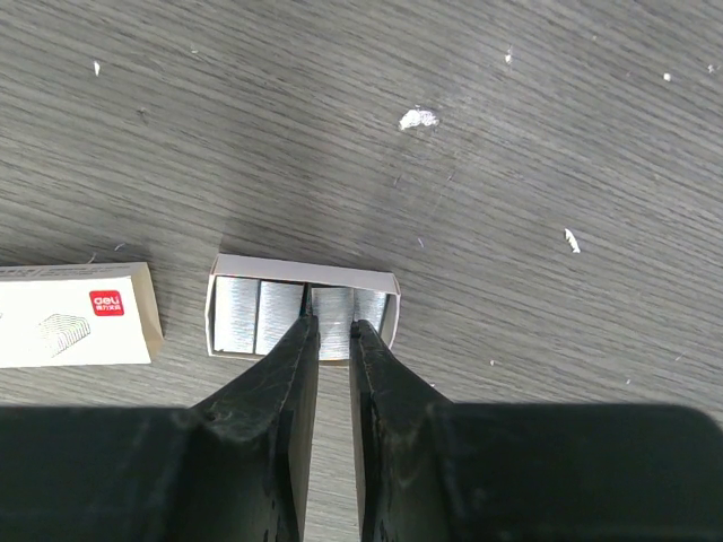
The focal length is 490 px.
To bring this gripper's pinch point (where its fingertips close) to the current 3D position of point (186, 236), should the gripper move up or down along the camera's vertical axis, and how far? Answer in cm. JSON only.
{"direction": "up", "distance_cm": 2.8}

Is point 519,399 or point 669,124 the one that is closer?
point 669,124

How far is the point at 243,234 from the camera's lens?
144 mm

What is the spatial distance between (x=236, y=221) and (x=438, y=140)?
62 millimetres

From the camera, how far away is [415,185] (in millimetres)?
142

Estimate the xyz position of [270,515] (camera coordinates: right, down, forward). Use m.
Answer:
(-0.012, 0.032, 0.064)

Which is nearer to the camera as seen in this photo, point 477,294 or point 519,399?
point 477,294

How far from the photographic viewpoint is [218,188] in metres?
0.14

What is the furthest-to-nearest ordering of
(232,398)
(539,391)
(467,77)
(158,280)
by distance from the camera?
(539,391), (158,280), (467,77), (232,398)

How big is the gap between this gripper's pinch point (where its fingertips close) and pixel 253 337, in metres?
0.03

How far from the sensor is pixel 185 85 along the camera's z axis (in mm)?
123

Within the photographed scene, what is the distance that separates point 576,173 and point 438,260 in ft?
0.15

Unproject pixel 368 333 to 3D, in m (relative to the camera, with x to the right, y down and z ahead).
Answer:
(0.002, 0.016, 0.125)

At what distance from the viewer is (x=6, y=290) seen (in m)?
0.13

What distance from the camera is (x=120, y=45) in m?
0.12

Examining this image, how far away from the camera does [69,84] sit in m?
0.12

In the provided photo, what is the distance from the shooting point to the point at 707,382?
7.61 inches

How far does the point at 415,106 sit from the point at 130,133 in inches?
3.00

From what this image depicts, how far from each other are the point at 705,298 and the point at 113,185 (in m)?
0.20

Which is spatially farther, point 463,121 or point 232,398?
point 463,121

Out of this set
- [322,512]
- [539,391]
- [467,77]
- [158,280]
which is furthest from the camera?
[322,512]

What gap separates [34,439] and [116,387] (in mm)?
153

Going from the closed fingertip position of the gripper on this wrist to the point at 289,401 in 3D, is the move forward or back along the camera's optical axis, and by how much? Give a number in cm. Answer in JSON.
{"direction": "back", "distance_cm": 6.6}

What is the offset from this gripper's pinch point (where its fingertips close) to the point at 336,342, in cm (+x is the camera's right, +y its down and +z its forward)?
(0.1, 0.6, 0.8)

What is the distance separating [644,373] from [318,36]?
6.56 inches

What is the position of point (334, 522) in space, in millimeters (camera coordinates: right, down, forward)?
(-12, 112, 217)

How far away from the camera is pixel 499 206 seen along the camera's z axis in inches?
5.83
